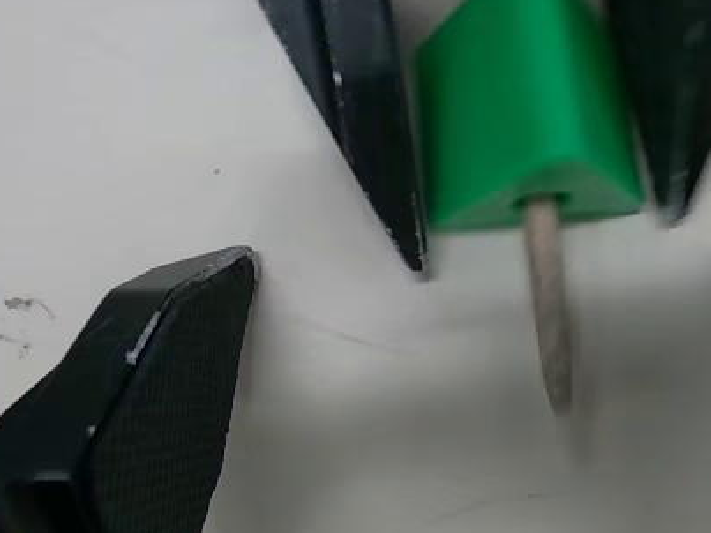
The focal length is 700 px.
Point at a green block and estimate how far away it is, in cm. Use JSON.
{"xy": [524, 108], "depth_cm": 8.4}
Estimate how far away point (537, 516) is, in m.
0.09
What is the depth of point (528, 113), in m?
0.08
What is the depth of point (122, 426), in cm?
6.2
